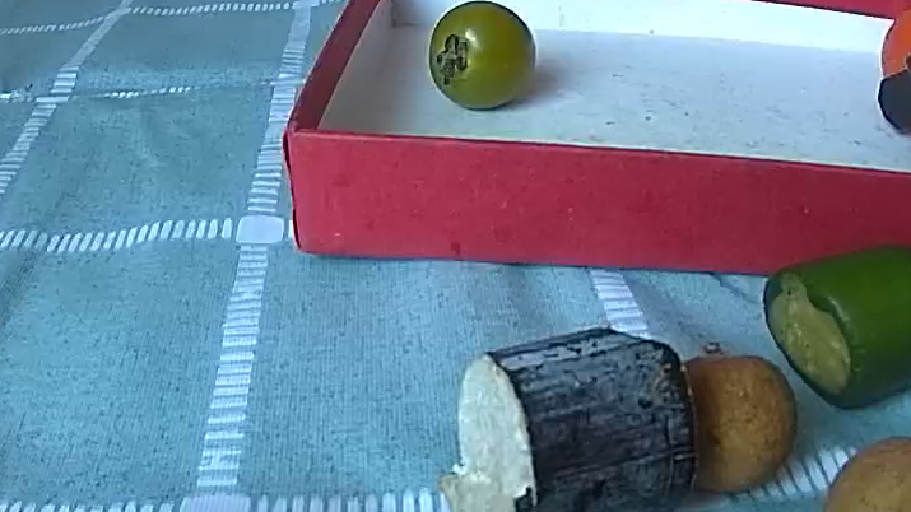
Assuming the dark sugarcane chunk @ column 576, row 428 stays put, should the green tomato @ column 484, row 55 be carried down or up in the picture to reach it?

down

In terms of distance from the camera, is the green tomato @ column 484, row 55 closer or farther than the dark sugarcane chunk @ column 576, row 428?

farther

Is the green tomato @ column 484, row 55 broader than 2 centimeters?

Yes

